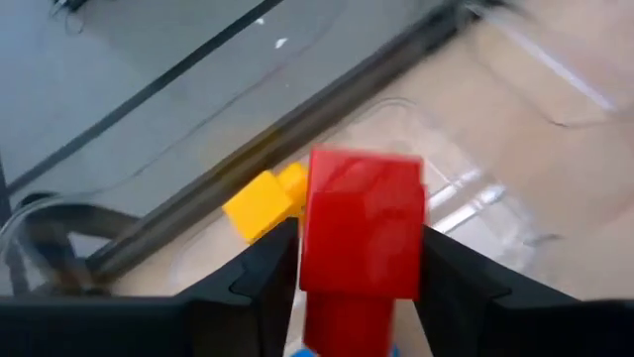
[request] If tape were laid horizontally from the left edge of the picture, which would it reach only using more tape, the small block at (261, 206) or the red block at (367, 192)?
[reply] the red block
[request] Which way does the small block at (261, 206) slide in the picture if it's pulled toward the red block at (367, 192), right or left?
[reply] right
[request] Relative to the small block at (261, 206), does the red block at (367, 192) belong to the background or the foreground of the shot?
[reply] the foreground
